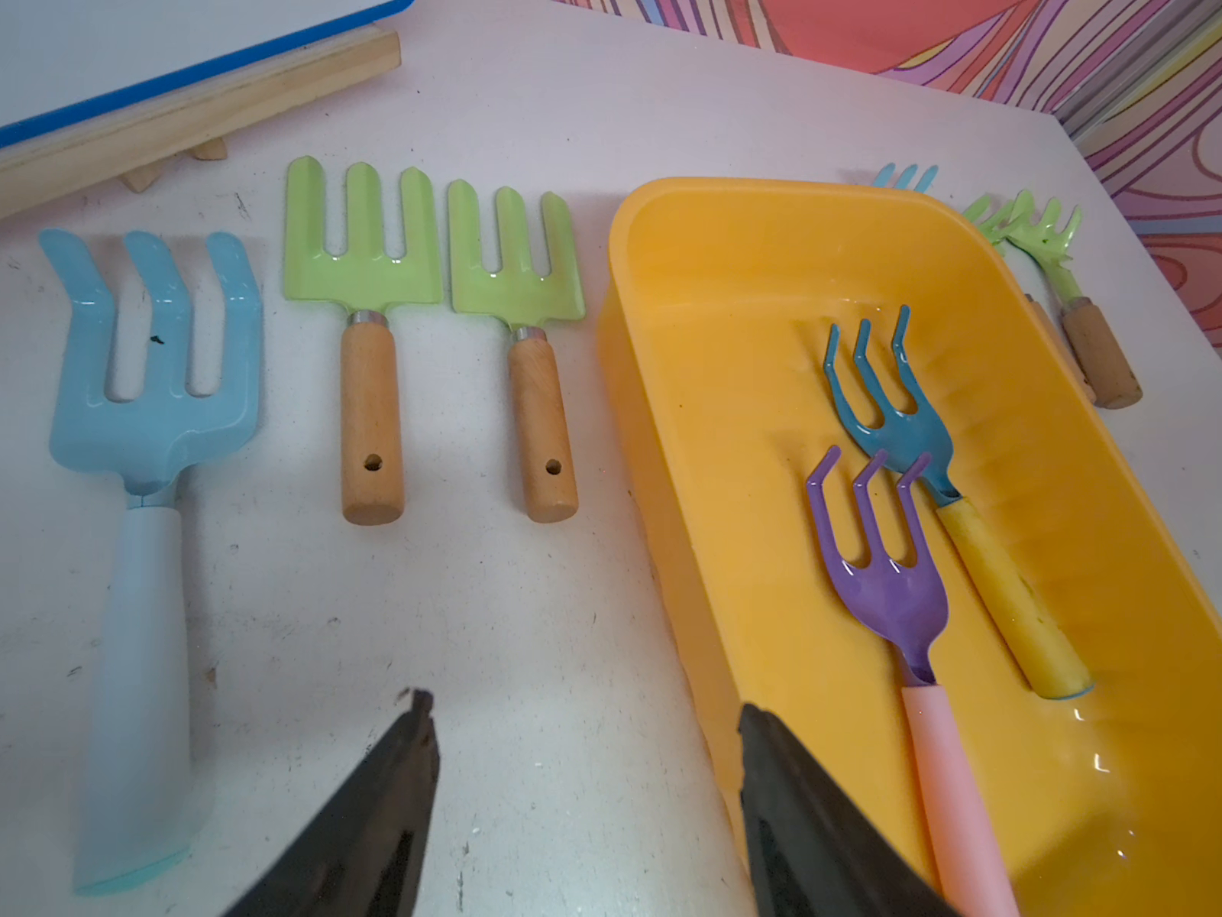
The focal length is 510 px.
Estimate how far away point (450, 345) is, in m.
0.247
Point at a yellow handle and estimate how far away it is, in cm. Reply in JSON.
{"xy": [1052, 666], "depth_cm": 25.9}
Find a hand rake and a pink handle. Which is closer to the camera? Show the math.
Hand rake: pixel (166, 431), depth ≈ 19.3 cm
Pink handle: pixel (965, 848), depth ≈ 21.5 cm
Depths: 19.3 < 21.5
Answer: hand rake
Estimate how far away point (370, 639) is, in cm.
19.2
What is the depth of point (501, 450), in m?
0.235
